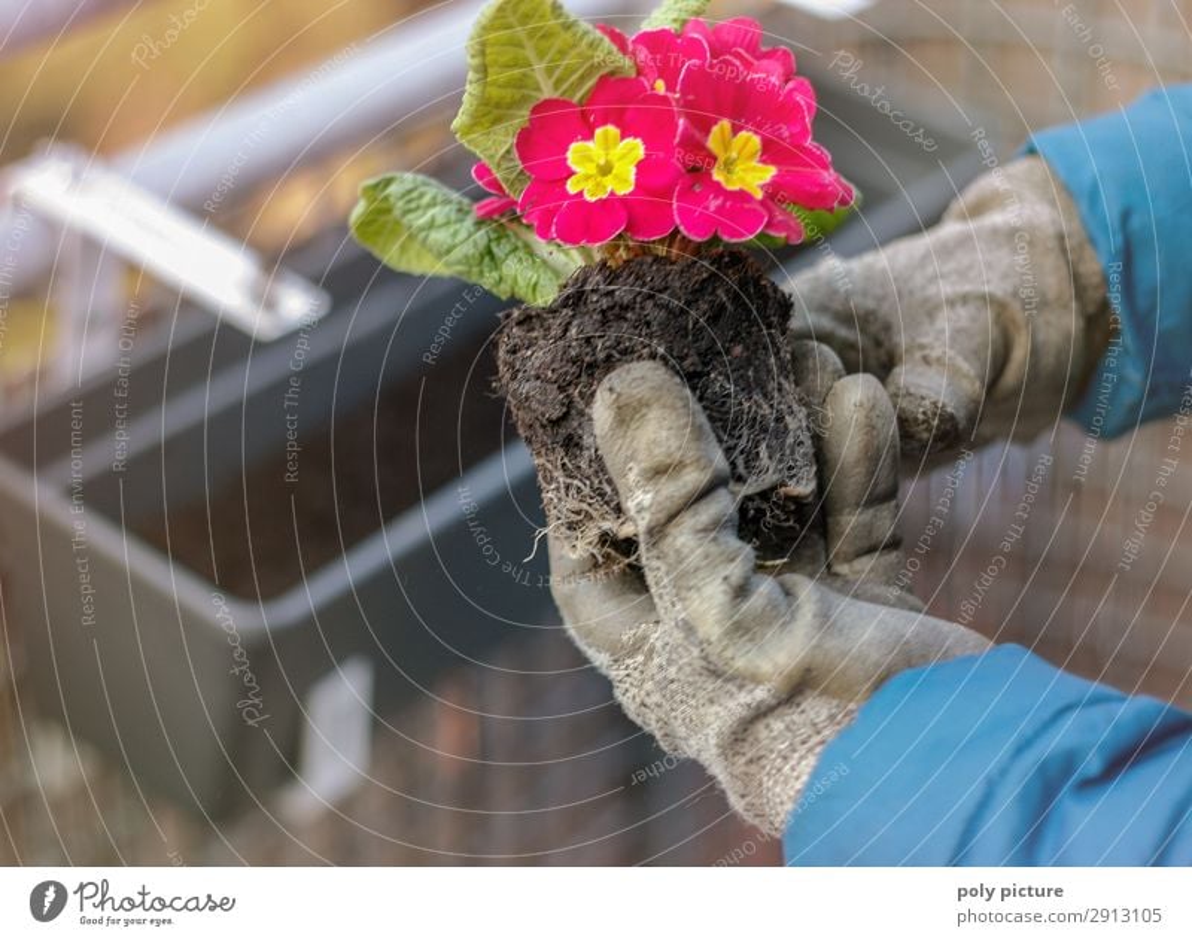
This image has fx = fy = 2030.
The longest side of the glove finger at (693, 526) is approximately 108 millimetres.
The longest measurement of the flower petal at (715, 210) is around 28 millimetres.
The width across the glove finger at (693, 526) works out to 32 millimetres.
The estimated depth of the glove finger at (693, 526) from the camera is 625 millimetres.
The glove finger at (693, 526) lies at a distance from the gardening glove at (738, 615) of about 31 millimetres.
A grasp on the gardening glove at (738, 615) requires a jaw opening of about 106 millimetres.
